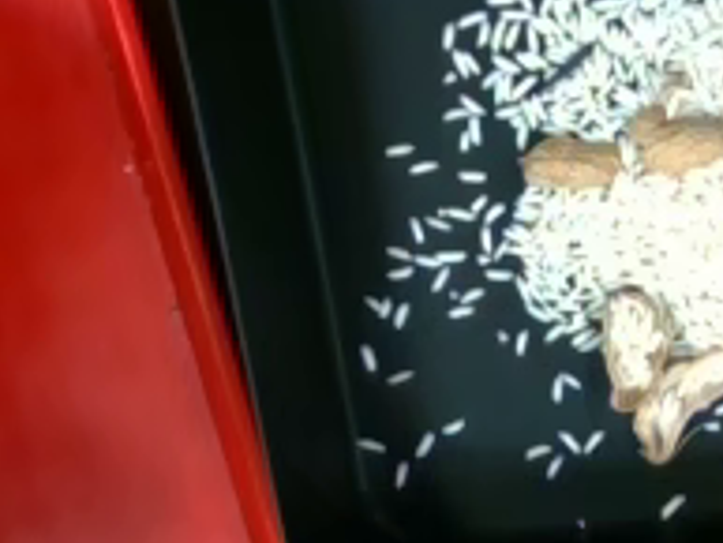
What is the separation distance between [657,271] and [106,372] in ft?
0.455

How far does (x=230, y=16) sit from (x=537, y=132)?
72 mm

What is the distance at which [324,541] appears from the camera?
0.288m

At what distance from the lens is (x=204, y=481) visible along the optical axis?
0.311 meters

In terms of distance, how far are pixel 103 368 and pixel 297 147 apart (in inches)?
3.04

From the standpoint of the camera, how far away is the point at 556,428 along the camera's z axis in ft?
0.947

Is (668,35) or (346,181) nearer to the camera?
(668,35)

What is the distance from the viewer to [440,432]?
295 millimetres

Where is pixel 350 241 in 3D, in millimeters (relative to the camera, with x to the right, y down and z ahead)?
(-2, -6, 290)

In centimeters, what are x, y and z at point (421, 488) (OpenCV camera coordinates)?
(1.5, 5.4, 29.9)

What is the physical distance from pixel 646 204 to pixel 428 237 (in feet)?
0.164

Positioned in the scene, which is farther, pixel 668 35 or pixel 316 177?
pixel 316 177

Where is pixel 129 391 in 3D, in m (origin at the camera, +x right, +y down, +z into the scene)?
(-0.059, 0.031, 0.310)

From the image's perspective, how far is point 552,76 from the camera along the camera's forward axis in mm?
273

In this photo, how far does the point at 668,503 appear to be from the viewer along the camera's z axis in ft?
0.941

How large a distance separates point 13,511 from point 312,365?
0.098m

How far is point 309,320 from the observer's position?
28.9 cm

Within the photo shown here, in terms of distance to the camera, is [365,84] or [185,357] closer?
[365,84]

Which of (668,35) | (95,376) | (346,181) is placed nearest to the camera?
(668,35)

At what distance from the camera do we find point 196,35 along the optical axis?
0.261 m

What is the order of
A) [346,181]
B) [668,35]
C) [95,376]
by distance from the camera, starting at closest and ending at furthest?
[668,35]
[346,181]
[95,376]

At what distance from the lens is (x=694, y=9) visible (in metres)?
0.265

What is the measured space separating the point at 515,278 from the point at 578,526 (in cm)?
6.4
